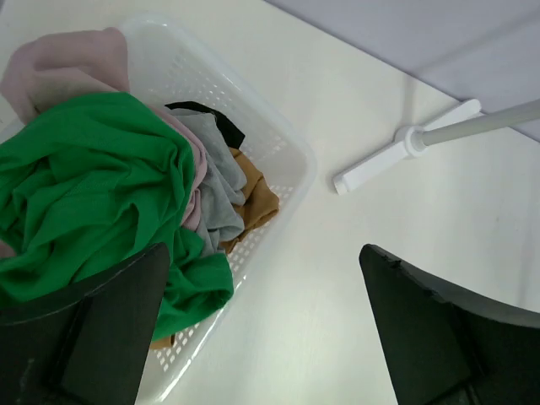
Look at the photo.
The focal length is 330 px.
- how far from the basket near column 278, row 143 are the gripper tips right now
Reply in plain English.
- Close to 27.7 cm.
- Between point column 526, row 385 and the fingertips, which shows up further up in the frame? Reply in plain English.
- The fingertips are further up in the frame.
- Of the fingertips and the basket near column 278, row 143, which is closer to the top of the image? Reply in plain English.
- The basket near column 278, row 143 is nearer the top of the image than the fingertips.
